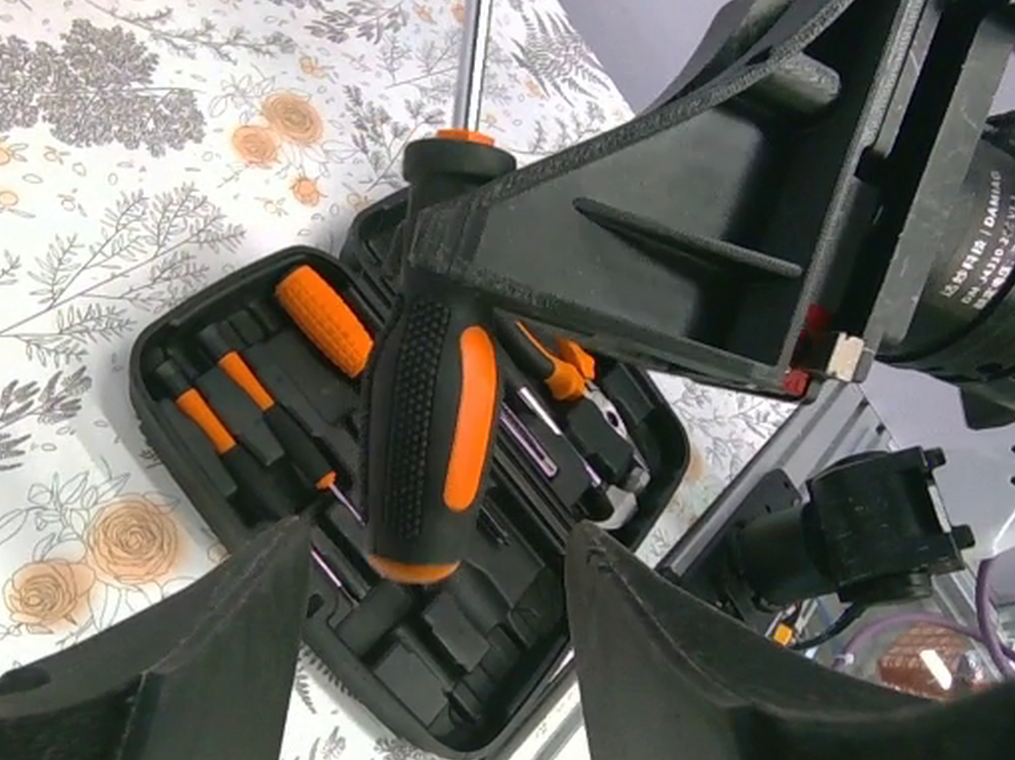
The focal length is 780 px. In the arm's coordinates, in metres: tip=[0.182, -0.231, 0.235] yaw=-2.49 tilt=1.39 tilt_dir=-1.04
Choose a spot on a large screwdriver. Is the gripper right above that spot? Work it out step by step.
Large screwdriver: pixel (433, 387)
Spot straight below the gripper: (381, 563)
Error right in the image ≈ -0.003 m
Error up in the image ≈ 0.029 m
Image right, in the arm's axes = (cos(yaw), sin(yaw)) = (cos(-2.49), sin(-2.49)) = (-0.795, -0.606)
Image up, in the arm's axes = (-sin(yaw), cos(yaw)) = (0.606, -0.795)
Move = error right * image right + error up * image up = -0.003 * (-0.795, -0.606) + 0.029 * (0.606, -0.795) = (0.020, -0.021) m
New position = tip + move = (0.182, -0.231) + (0.020, -0.021) = (0.202, -0.252) m
Length of the move = sqrt(0.020^2 + (-0.021)^2) = 0.029 m
Lined up (within 0.02 m)? 0.029 >= 0.02, so no
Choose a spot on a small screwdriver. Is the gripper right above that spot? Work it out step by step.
Small screwdriver: pixel (304, 455)
Spot straight below the gripper: (381, 563)
Error right in the image ≈ 0.047 m, ignoring height (the point only appears left of the landing spot because of the viewpoint)
Error up in the image ≈ 0.110 m
Image right, in the arm's axes = (cos(yaw), sin(yaw)) = (cos(-2.49), sin(-2.49)) = (-0.795, -0.606)
Image up, in the arm's axes = (-sin(yaw), cos(yaw)) = (0.606, -0.795)
Move = error right * image right + error up * image up = 0.047 * (-0.795, -0.606) + 0.110 * (0.606, -0.795) = (0.029, -0.116) m
New position = tip + move = (0.182, -0.231) + (0.029, -0.116) = (0.211, -0.347) m
Length of the move = sqrt(0.029^2 + (-0.116)^2) = 0.120 m
Lined up (within 0.02 m)? 0.120 >= 0.02, so no
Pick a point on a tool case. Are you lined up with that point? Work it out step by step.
Tool case: pixel (445, 661)
Spot straight below the gripper: (381, 563)
Error right in the image ≈ 0.132 m
Error up in the image ≈ 0.024 m, ignoring height (the point only appears below the landing spot because of the viewpoint)
Image right, in the arm's axes = (cos(yaw), sin(yaw)) = (cos(-2.49), sin(-2.49)) = (-0.795, -0.606)
Image up, in the arm's axes = (-sin(yaw), cos(yaw)) = (0.606, -0.795)
Move = error right * image right + error up * image up = 0.132 * (-0.795, -0.606) + 0.024 * (0.606, -0.795) = (-0.090, -0.099) m
New position = tip + move = (0.182, -0.231) + (-0.090, -0.099) = (0.092, -0.330) m
Length of the move = sqrt((-0.090)^2 + (-0.099)^2) = 0.134 m
Lined up (within 0.02 m)? 0.134 >= 0.02, so no
